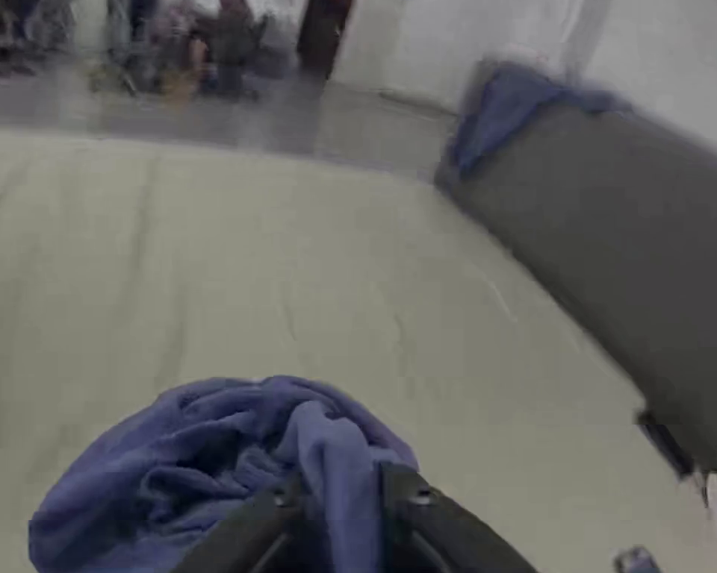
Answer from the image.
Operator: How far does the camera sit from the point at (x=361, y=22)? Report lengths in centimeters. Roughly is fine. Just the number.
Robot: 621
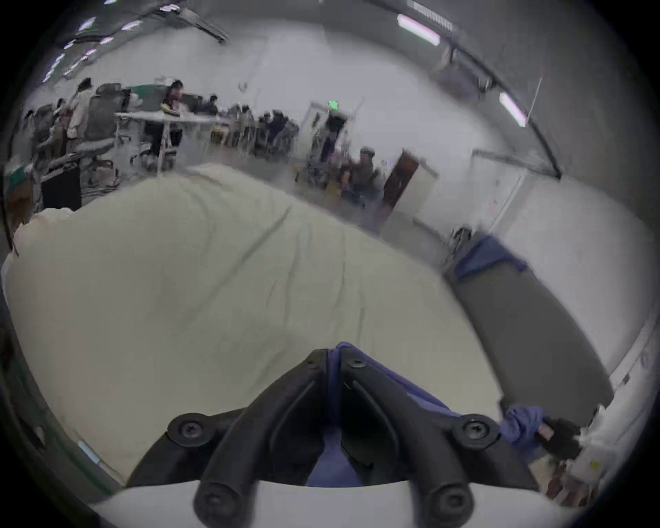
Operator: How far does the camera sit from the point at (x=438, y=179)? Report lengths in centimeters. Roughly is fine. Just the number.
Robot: 618
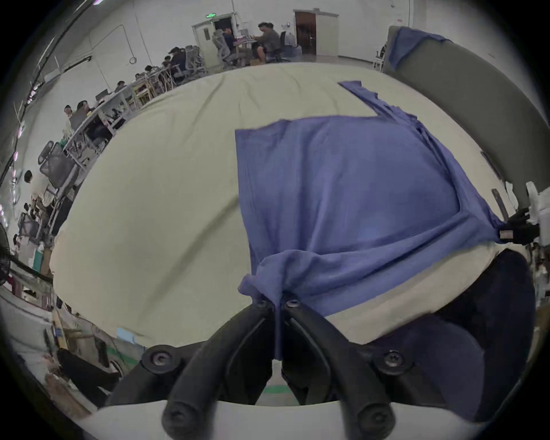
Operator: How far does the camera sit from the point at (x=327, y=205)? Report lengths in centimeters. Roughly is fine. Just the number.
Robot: 20
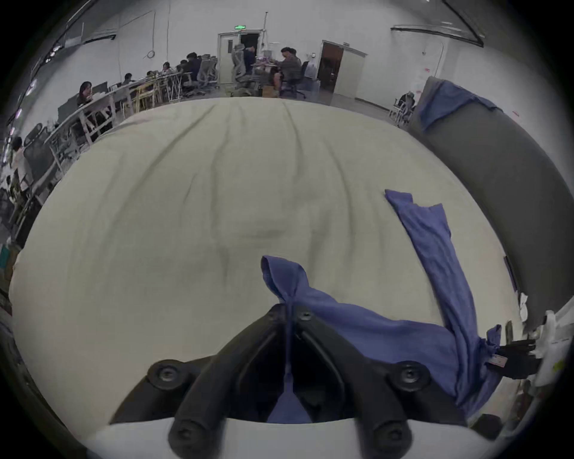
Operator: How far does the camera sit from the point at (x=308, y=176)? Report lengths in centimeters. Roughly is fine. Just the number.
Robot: 32
